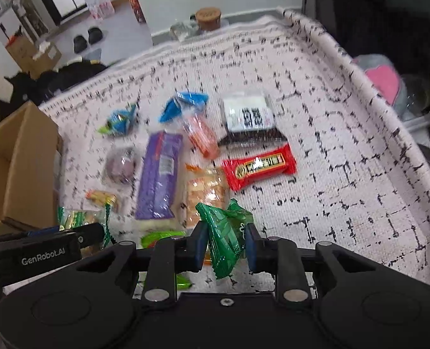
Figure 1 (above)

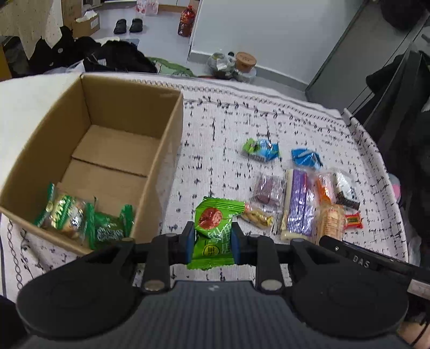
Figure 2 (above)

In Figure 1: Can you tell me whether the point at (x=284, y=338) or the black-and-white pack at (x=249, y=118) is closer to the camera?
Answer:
The point at (x=284, y=338)
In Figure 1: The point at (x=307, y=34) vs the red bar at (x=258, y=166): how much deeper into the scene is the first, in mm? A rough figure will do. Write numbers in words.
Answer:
Sixty-four millimetres
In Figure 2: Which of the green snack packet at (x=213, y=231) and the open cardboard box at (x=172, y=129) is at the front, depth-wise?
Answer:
The green snack packet
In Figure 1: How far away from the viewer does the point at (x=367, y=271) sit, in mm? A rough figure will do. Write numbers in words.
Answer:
Fifty-nine millimetres
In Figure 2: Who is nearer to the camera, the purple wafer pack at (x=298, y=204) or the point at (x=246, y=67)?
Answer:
The purple wafer pack at (x=298, y=204)
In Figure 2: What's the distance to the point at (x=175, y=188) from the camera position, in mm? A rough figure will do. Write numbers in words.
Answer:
Two hundred seventy-one millimetres
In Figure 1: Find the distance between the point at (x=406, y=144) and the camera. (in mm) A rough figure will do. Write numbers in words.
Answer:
One hundred sixty-five millimetres
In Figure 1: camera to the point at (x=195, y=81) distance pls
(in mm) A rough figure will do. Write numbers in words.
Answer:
Three hundred twenty millimetres
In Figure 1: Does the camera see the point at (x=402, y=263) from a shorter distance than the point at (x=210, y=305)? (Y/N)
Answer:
N
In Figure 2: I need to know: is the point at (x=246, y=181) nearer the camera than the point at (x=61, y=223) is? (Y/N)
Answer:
N
